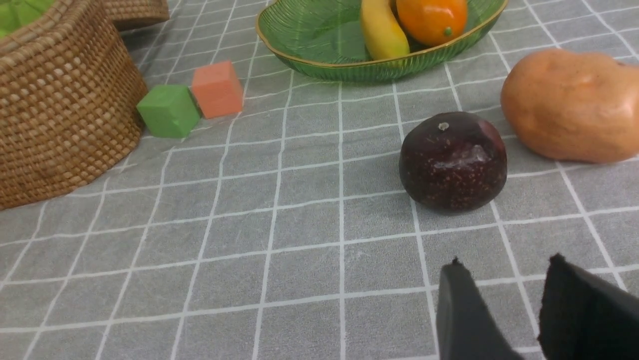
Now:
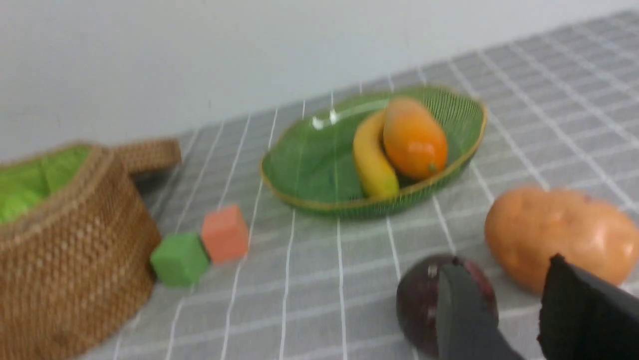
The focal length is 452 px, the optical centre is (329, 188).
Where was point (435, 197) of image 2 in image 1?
[447, 65]
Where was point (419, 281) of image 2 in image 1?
[426, 136]
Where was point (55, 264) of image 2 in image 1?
[32, 100]
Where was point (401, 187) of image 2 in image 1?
[412, 51]
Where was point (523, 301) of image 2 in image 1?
[532, 166]
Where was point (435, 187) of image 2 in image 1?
[449, 52]
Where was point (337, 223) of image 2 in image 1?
[339, 87]
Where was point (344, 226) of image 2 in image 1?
[346, 90]
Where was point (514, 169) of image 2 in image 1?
[536, 41]
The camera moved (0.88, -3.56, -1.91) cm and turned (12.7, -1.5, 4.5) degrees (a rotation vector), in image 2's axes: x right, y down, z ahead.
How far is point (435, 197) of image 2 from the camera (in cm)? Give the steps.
Match in image 1: (447, 65)
Lens distortion: small
Corrected for the turn = (447, 65) rotated by (-12.7, 1.5, -4.5) degrees = (449, 159)
Disparity in y = 159 - 197 = -38 px
Pixels from centre = 159 - 188 = -29 px
Depth = (focal length * move down - pixels from centre * move ahead) / disparity = (452 * (-3.56) - (-29) * (-1.91)) / (-38) = (-1609.12 - 55.39) / (-38) = -1664.51 / (-38) = 43.8 cm
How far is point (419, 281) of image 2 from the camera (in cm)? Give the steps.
Match in image 1: (426, 136)
Lens distortion: small
Corrected for the turn = (426, 136) rotated by (-12.7, 1.5, -4.5) degrees = (438, 229)
Disparity in y = 229 - 281 = -52 px
Pixels from centre = 229 - 188 = 41 px
Depth = (focal length * move down - pixels from centre * move ahead) / disparity = (452 * (-3.56) - 41 * (-1.91)) / (-52) = (-1609.12 - (-78.31)) / (-52) = -1530.81 / (-52) = 29.4 cm
